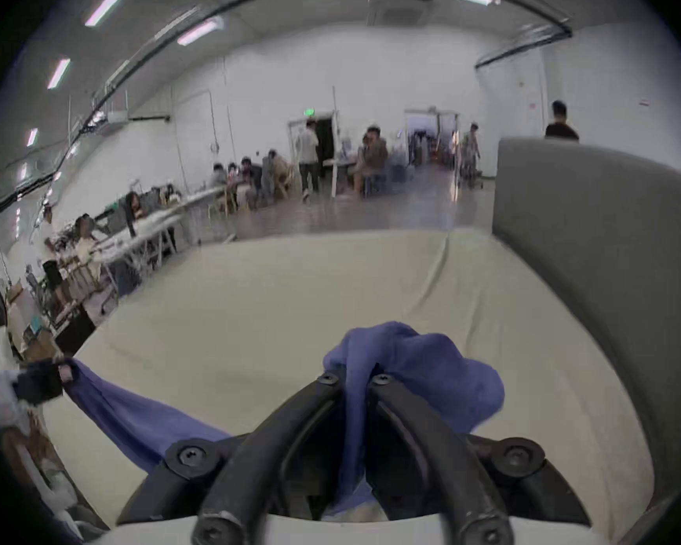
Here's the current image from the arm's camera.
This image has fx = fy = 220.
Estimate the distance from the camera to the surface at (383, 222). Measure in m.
The surface at (383, 222) sits about 2.83 meters away.
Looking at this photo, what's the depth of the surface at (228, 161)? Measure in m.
The camera is 6.28 meters from the surface at (228, 161).
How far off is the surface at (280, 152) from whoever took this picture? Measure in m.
6.09 meters.
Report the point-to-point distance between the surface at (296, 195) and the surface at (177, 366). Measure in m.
Straight line: 5.30 meters.
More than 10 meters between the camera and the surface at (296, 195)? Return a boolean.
false
